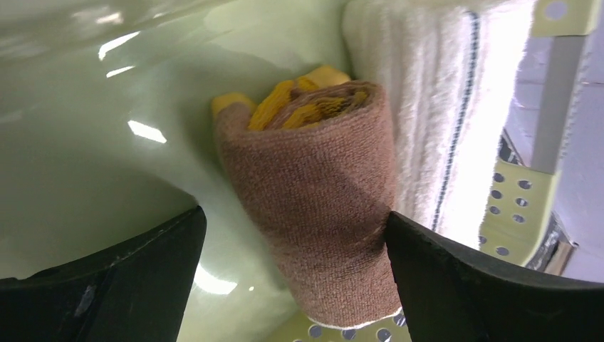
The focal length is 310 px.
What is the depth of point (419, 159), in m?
0.14
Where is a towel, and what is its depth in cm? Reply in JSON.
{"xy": [307, 145], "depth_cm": 10.1}
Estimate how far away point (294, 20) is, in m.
0.14
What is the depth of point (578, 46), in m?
0.14
